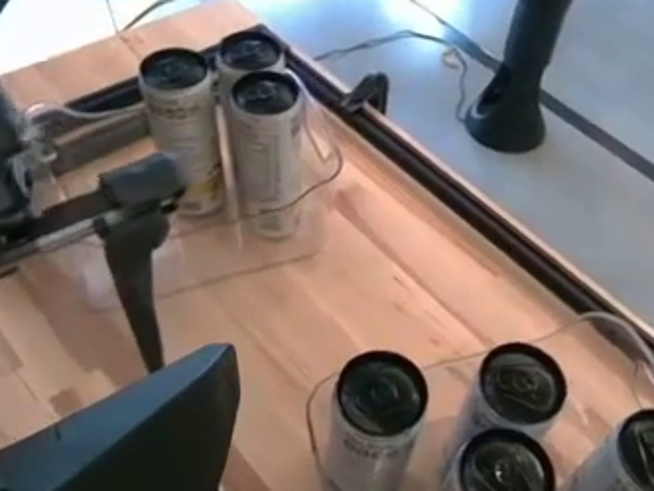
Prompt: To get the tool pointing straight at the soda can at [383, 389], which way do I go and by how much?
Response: 2.4 cm left, 14.6 cm down.

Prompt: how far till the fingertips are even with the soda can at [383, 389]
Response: 22.5 cm.

